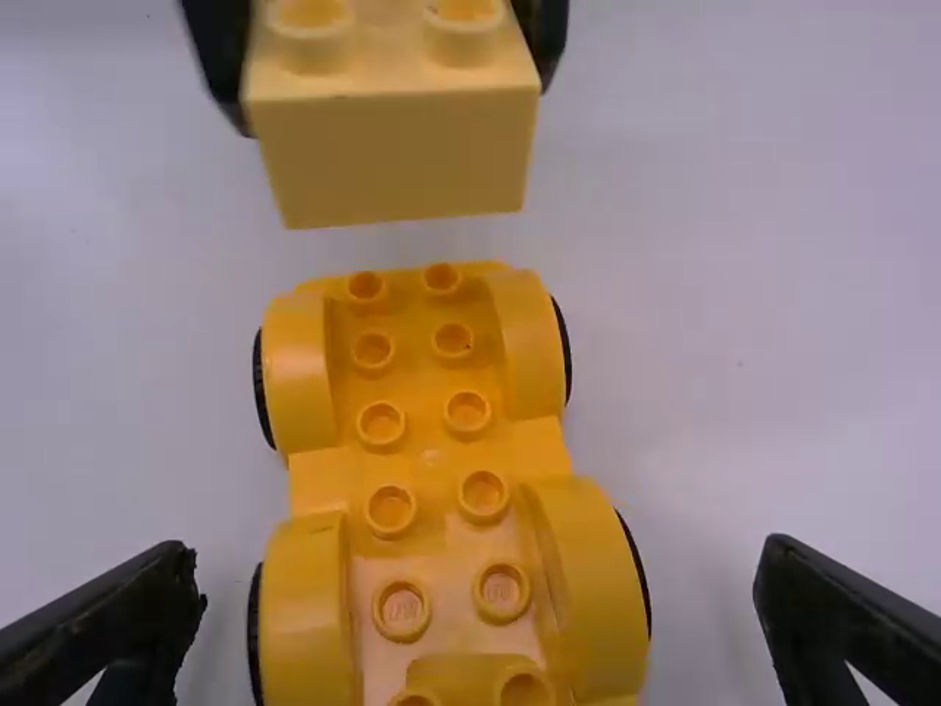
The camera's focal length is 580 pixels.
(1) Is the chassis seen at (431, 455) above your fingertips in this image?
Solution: Yes.
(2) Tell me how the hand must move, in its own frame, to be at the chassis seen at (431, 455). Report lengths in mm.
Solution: Left by 8 millimeters, up by 12 millimeters, forward by 16 millimeters.
